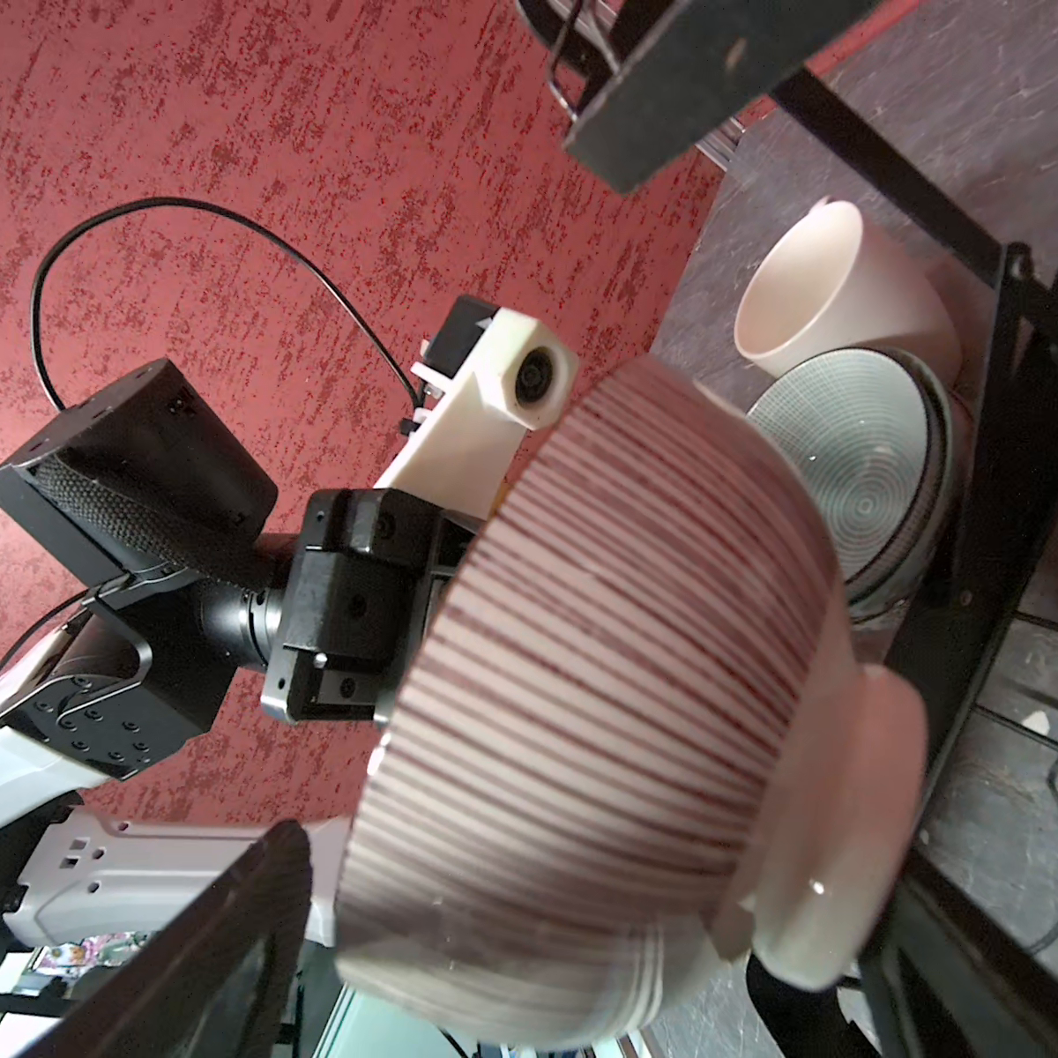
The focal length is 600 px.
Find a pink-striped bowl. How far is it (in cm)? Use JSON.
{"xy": [616, 777], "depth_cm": 6.4}
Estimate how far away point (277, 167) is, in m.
0.61
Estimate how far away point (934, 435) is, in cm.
22.0
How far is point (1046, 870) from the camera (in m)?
0.21
